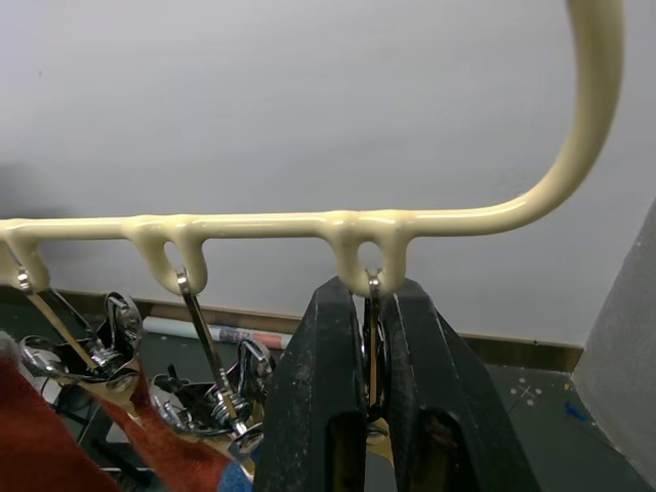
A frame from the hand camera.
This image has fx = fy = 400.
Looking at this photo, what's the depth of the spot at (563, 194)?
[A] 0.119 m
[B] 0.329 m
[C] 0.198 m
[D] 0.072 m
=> D
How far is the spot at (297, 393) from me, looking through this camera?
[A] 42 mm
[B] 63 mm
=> B
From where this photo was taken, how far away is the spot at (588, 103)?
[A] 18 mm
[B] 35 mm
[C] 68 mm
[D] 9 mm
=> C
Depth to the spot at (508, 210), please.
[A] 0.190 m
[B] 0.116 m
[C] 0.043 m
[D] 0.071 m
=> D
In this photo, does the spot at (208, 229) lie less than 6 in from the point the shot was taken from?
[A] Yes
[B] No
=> A
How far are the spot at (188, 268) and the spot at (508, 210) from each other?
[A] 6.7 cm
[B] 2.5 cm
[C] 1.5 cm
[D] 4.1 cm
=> A
